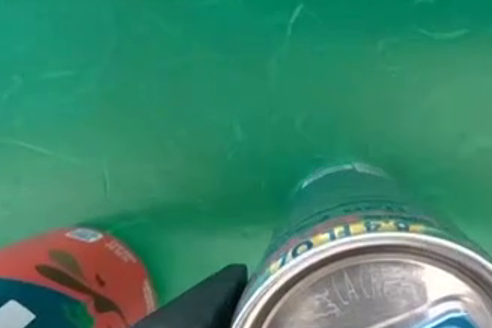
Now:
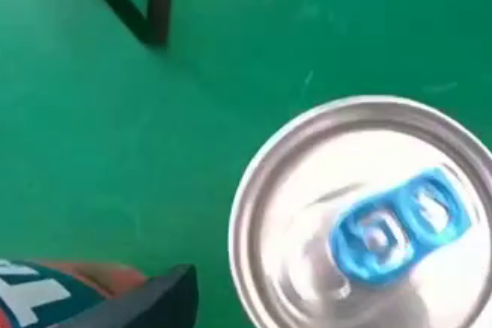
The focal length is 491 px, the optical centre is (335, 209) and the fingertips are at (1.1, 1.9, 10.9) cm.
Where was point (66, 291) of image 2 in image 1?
[30, 312]
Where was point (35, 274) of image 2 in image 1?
out of view
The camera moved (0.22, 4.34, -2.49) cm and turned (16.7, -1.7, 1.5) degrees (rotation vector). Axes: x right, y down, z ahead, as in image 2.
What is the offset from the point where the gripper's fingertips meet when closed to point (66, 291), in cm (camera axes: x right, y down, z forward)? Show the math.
Match in image 1: (30, 312)
Lens distortion: small
Corrected for the turn = (30, 312) rotated by (-16.7, 1.7, -1.5) degrees = (21, 481)
Shift in y = 481 - 291 = 190 px
Pixels from centre = 481 - 209 = 272 px
Depth = (focal length * move down - pixels from centre * move ahead) / shift = (491 * 4.34 - 272 * (-2.49)) / 190 = (2130.94 - (-677.28)) / 190 = 2808.22 / 190 = 14.8 cm
Right of the camera = (x - centre x) * depth / focal length = (66 - 335) * 14.8 / 491 = -8.1 cm
Down from the camera = (y - centre y) * depth / focal length = (291 - 209) * 14.8 / 491 = 2.5 cm
Offset = (right, down, depth) - fingertips = (-8.1, 2.5, 14.8) - (1.1, 1.9, 10.9) = (-9.2, 0.6, 3.9) cm
Between the fingers? no
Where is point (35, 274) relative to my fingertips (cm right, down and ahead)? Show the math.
Match in image 1: out of view, so can't triangulate
Depth: about 14.3 cm
Right of the camera = (x - centre x) * depth / focal length = (35 - 335) * 14.3 / 491 = -8.7 cm
Down from the camera = (y - centre y) * depth / focal length = (274 - 209) * 14.3 / 491 = 1.9 cm
Offset = (right, down, depth) - fingertips = (-8.7, 1.9, 14.3) - (1.1, 1.9, 10.9) = (-9.8, 0.0, 3.4) cm
Between the fingers? no
